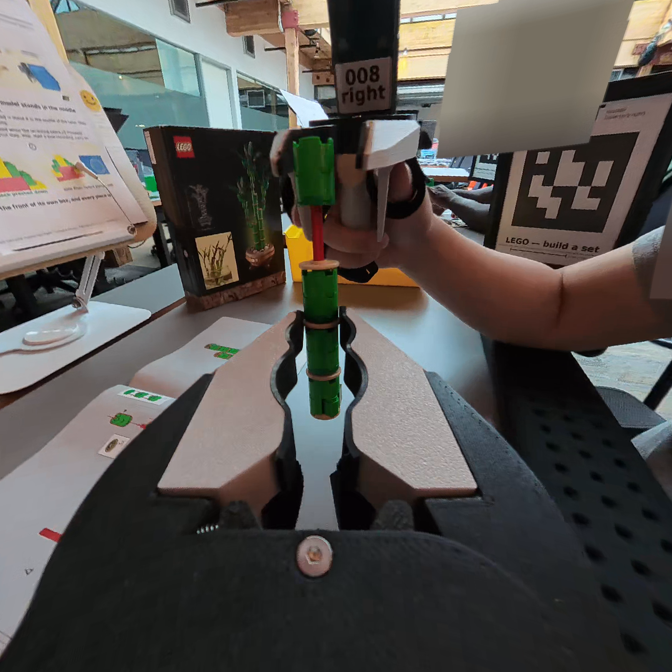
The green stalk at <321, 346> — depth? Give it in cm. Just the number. 14.3
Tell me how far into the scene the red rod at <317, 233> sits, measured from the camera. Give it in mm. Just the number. 129
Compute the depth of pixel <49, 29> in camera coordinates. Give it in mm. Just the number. 2117
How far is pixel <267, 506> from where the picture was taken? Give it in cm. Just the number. 23.1
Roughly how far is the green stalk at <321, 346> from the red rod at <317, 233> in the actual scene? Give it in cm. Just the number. 5.0
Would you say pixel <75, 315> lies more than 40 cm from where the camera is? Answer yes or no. yes
